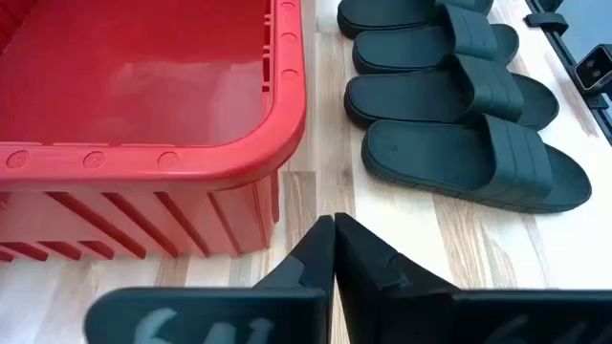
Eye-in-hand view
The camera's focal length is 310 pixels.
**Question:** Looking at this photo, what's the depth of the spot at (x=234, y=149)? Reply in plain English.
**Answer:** Relative to the camera, the spot at (x=234, y=149) sits at a depth of 14.5 centimetres.

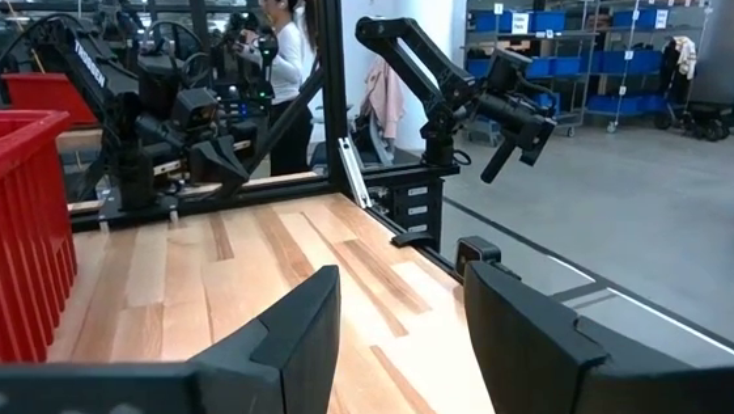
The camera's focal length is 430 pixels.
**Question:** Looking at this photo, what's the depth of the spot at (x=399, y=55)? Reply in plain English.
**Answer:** Relative to the camera, the spot at (x=399, y=55) sits at a depth of 82.0 centimetres.

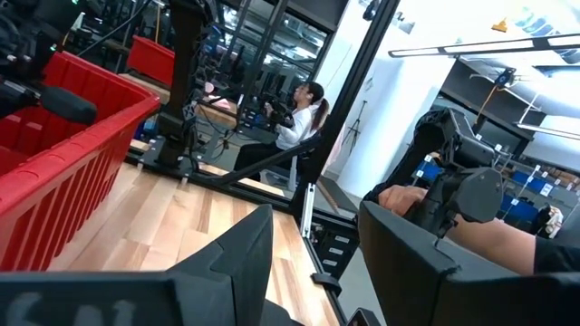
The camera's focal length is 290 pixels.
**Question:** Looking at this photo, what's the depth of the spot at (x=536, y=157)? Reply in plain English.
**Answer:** Relative to the camera, the spot at (x=536, y=157) sits at a depth of 517.5 centimetres.

